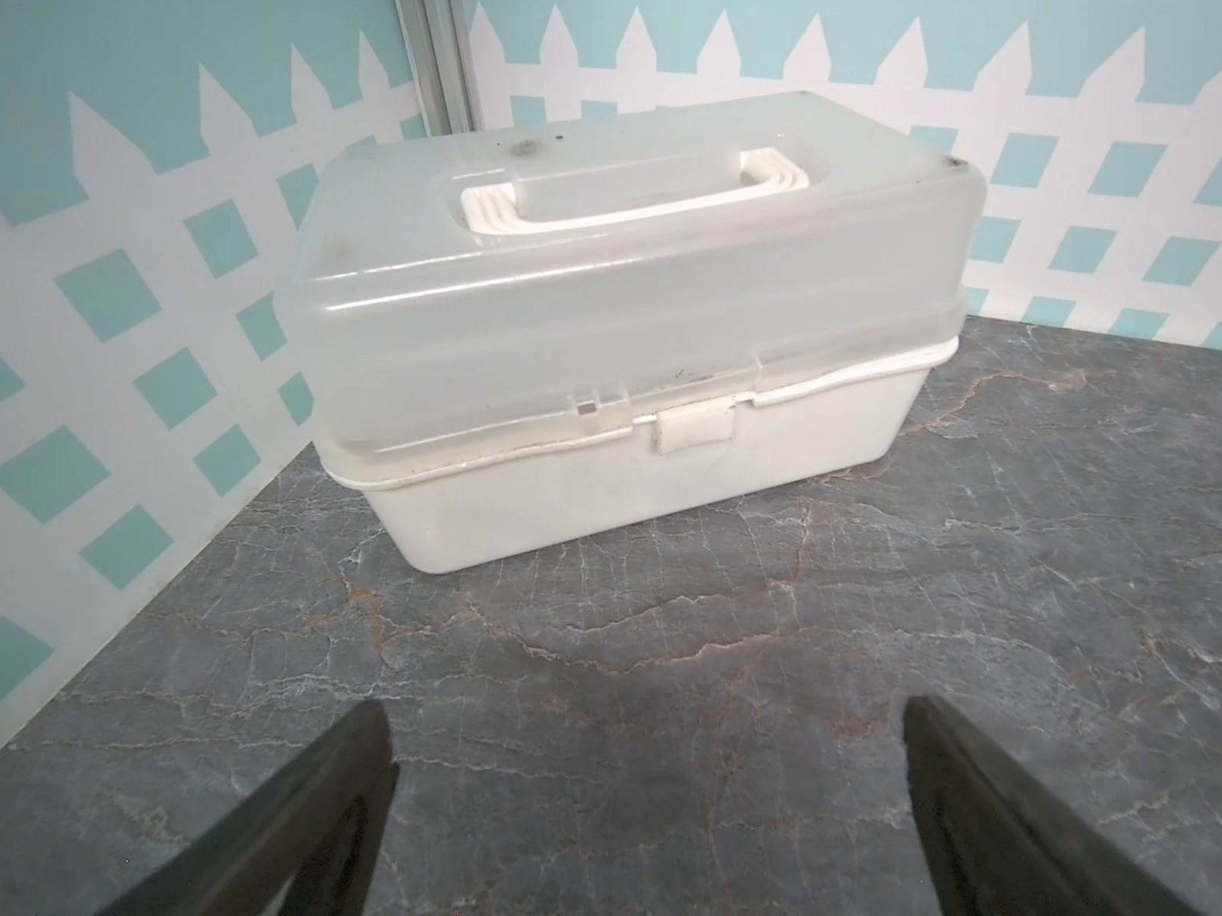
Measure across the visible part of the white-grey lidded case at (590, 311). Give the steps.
Real size ≈ 23.7 cm
Edge pixels: (309, 385), (982, 208)
Size in pixels = √((982 − 309)² + (385 − 208)²) = 696 px
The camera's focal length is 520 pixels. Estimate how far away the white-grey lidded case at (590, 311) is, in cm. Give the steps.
Distance from the camera = focal length × real size / size in pixels = 520 × 23.7 / 696 = 17.7 cm
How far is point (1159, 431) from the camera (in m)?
0.289
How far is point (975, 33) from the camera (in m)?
0.314
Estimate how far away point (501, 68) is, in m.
0.397
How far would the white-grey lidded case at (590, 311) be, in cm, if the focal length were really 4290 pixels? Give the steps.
Distance from the camera = focal length × real size / size in pixels = 4290 × 23.7 / 696 = 146.1 cm
